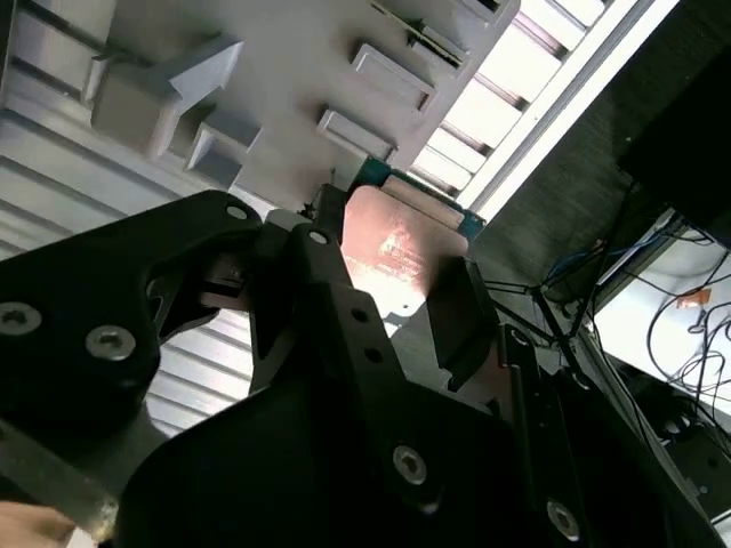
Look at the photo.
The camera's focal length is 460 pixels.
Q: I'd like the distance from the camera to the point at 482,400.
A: Somewhere near 104 mm.
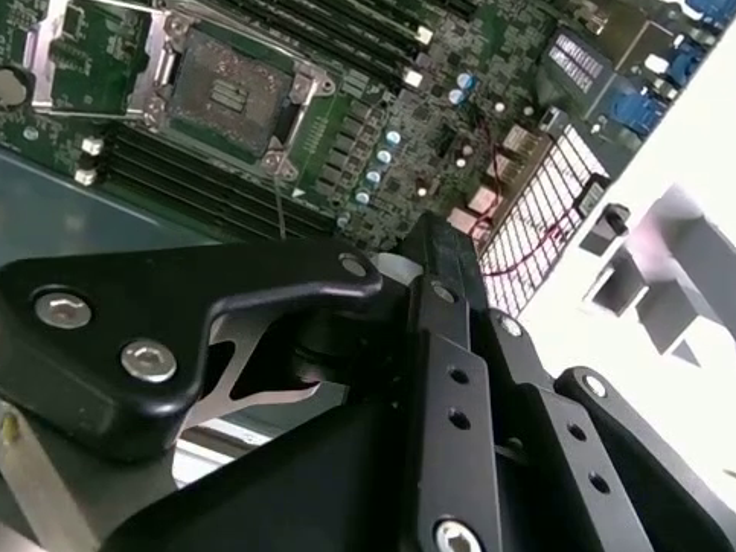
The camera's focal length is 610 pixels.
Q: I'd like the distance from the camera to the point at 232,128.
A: Somewhere near 349 mm.
